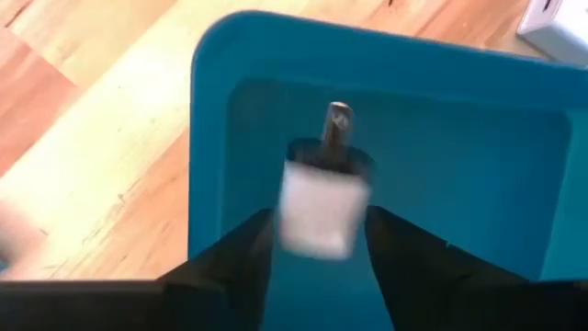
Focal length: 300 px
Operator: What is the distance between the camera and the small white block near <321, 202>?
Robot: Around 9.7 cm.
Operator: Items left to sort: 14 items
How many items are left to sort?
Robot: There are 14 items left to sort.
Operator: Give me the range from the camera to point <388, 228>.
Robot: Around 8.5 cm.
Operator: Does the camera see point <407, 184> from a shorter distance than point <69, 76>? Reply YES or NO.
Robot: NO.
Operator: Is point <312, 125> out past 30 cm from the camera? Reply YES or NO.
Robot: NO.
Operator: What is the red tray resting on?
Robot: The tray is blue rather than red, and it rests on a wooden surface.
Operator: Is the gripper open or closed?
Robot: It is partly open, with its fingers apart on either side of a white object.
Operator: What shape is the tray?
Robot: Rectangular with rounded corners
